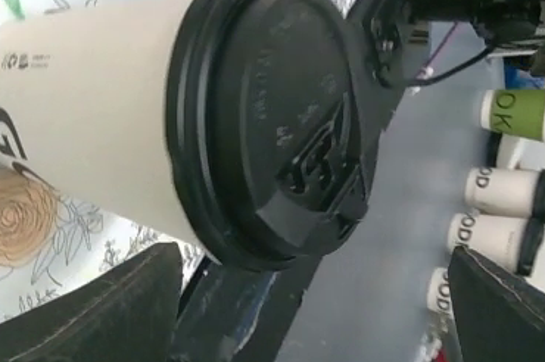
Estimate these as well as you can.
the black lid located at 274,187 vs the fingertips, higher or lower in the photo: higher
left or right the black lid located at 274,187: left
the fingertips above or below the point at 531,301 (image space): above
